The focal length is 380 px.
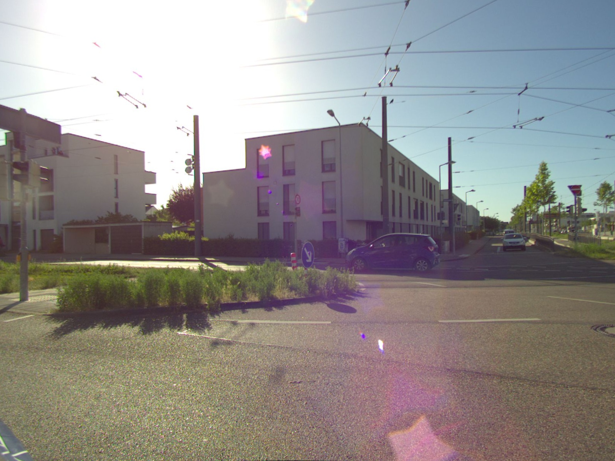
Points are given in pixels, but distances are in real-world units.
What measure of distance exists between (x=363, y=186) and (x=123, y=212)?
33409mm

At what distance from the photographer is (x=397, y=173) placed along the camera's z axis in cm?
3652

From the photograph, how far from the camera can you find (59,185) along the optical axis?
129 feet

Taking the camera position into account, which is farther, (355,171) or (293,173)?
(293,173)

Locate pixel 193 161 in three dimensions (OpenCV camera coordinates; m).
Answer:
(-8.26, -4.80, 27.35)

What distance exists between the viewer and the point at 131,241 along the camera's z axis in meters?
30.4

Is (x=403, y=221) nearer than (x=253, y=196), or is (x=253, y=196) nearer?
(x=253, y=196)

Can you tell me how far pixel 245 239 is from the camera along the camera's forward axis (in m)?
30.5

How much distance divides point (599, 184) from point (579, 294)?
78.3 meters

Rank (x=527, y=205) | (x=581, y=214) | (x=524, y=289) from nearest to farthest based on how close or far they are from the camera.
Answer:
(x=524, y=289) < (x=581, y=214) < (x=527, y=205)

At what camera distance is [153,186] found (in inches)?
2041

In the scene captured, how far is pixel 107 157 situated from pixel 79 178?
463 centimetres

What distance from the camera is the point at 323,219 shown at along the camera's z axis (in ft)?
91.6

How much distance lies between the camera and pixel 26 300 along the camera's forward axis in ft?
29.0

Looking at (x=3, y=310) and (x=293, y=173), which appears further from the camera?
(x=293, y=173)

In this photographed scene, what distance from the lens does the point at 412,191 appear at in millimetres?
42467

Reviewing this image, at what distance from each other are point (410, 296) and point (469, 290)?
231cm

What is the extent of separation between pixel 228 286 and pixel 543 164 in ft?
158

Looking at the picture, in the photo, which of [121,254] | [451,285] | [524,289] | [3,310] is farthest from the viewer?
[121,254]

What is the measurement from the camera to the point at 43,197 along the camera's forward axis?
3966 centimetres

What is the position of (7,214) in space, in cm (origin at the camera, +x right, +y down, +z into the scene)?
(-3379, -174, 4195)

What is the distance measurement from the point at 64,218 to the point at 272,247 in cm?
2791

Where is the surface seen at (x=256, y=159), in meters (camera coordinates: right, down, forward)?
(-4.07, -5.45, 30.23)
